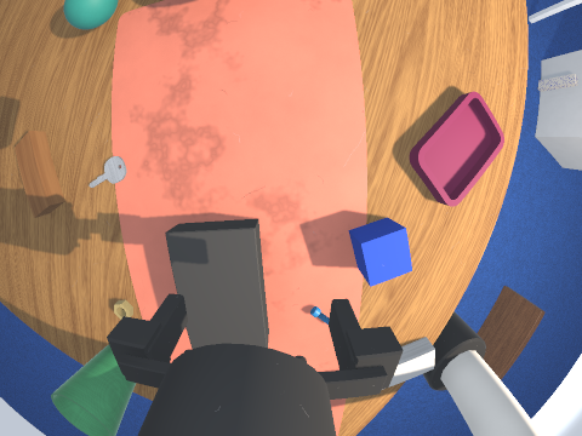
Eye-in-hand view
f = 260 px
Of the bolt at 320,314 and the box at 221,281, nearest the camera position is the box.
Of the nut at 120,311 and the key at 112,171, nearest the camera position is the key.
Of the block at 415,361 and the cube at 381,251, nearest the camera position is the cube.
The distance from the camera to the spot at 349,126 is 20 cm.
The depth of the tray at 457,149 is 20 cm.
In this photo, of the spot at 469,396 and the cup at 95,395, the one closer to the camera is the cup at 95,395.
Relative to the camera, the spot at 412,258 sits at a depth of 23 cm.
